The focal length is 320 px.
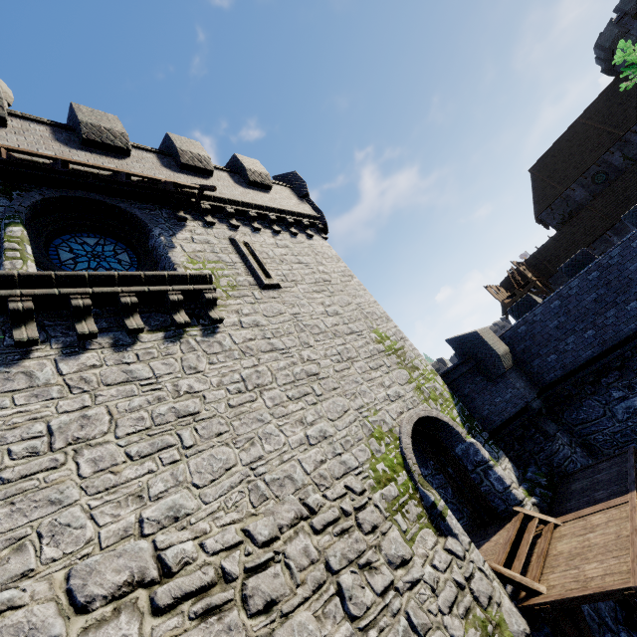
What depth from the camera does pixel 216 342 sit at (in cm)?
782

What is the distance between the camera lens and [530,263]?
34812 millimetres

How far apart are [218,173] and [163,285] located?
791 centimetres

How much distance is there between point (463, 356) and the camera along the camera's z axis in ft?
41.9

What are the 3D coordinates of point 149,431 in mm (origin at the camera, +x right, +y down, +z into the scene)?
(-3021, 2023, 5703)

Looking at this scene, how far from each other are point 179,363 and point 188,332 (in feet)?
3.06

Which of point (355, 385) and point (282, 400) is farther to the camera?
point (355, 385)

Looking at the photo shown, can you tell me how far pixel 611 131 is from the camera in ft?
102

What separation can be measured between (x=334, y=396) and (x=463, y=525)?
659cm

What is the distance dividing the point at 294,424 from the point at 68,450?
13.5 feet

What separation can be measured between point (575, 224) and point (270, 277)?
35603 mm

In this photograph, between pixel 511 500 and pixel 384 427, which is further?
pixel 511 500

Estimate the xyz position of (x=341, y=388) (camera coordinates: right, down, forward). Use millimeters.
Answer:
(660, 1979, 8984)

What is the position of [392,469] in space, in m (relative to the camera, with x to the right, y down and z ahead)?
(1.85, 3.76, 7.95)

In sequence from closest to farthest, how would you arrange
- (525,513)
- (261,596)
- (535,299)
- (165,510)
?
(261,596) → (165,510) → (525,513) → (535,299)

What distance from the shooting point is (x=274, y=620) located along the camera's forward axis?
436cm

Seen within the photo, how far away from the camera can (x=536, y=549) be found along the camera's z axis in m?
8.11

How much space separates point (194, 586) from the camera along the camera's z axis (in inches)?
165

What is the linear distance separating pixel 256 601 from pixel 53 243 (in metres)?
9.37

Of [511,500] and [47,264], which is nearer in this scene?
[47,264]

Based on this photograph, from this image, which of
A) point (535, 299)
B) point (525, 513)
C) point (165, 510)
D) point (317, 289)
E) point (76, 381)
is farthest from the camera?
point (535, 299)

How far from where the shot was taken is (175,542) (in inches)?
183

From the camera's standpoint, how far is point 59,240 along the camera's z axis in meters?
8.53
